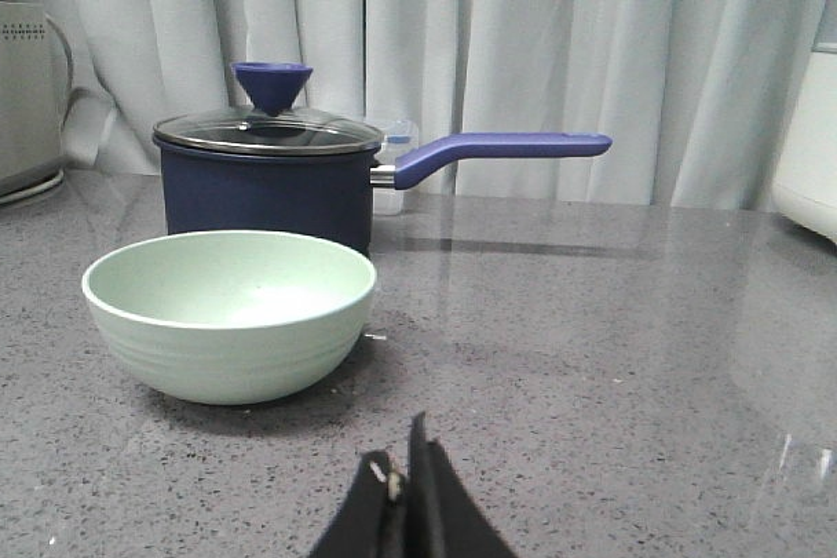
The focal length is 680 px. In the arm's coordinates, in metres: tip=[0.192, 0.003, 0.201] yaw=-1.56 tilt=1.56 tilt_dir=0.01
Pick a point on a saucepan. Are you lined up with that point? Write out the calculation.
Saucepan: at (266, 171)
Going straight down, the gripper lands: below the image
Error right in the image ≈ -0.087 m
Error up in the image ≈ 0.349 m
Image right, in the arm's axes = (cos(yaw), sin(yaw)) = (cos(-1.56), sin(-1.56)) = (0.011, -1.000)
Image up, in the arm's axes = (-sin(yaw), cos(yaw)) = (1.000, 0.011)
Move = error right · image right + error up · image up = -0.087 · (0.011, -1.000) + 0.349 · (1.000, 0.011) = (0.348, 0.091) m
New position = tip + move = (0.192, 0.003) + (0.348, 0.091) = (0.540, 0.094) m
Distance to move = √(0.348² + 0.091²) = 0.360 m
Lined up (within 0.02 m)? 0.360 ≥ 0.02, so no
